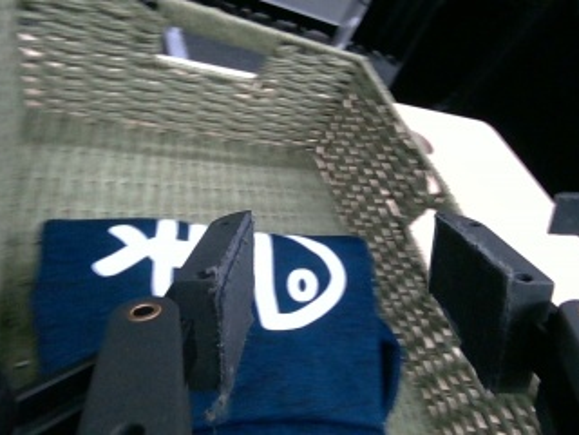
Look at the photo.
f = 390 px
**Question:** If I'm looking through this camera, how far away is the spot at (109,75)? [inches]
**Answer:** Estimated at 11.6 in.

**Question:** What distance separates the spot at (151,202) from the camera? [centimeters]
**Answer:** Close to 29.9 cm.

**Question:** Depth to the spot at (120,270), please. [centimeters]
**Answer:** It's roughly 19.7 cm from the lens.

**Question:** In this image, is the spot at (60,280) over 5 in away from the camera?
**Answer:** Yes

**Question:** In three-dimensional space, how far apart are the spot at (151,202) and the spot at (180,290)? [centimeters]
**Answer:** Around 24.0 cm, point to point.

